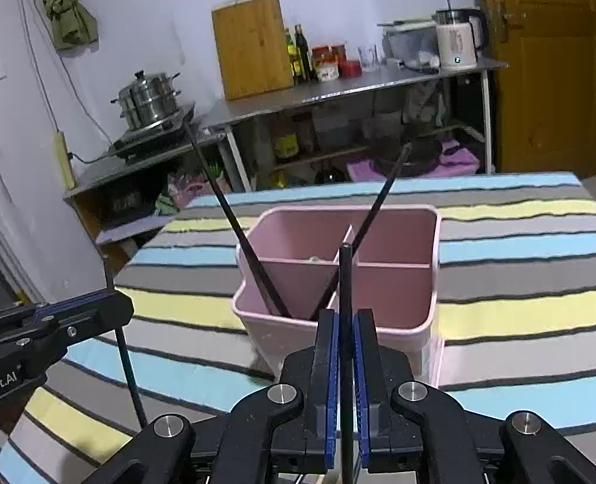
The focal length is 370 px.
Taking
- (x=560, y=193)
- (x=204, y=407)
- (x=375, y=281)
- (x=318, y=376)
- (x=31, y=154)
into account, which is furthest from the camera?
(x=31, y=154)

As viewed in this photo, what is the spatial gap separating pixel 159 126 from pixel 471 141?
1.293 metres

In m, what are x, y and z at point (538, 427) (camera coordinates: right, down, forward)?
(0.049, 0.040, 0.057)

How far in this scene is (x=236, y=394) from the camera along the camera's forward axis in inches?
12.78

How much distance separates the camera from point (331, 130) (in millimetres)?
1573

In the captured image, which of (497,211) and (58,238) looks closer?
(497,211)

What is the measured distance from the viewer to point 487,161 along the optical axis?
53.79 inches

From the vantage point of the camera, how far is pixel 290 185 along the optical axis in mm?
1704

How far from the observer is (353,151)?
61.75 inches

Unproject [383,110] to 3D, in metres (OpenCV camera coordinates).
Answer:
(0.386, -0.608, 1.579)

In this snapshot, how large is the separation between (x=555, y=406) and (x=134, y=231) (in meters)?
1.484

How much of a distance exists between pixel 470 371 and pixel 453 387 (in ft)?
0.072

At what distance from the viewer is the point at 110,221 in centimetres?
145.9

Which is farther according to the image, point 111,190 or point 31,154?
point 111,190

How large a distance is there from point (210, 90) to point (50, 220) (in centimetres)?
91.3

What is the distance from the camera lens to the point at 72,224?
1302 mm

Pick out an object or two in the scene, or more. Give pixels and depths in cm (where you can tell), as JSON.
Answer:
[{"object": "steel counter", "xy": [344, 92], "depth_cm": 118.2}, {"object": "striped tablecloth", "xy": [552, 294], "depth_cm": 30.1}, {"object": "pink divided utensil holder", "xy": [404, 330]}]

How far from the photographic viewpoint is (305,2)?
4.497ft
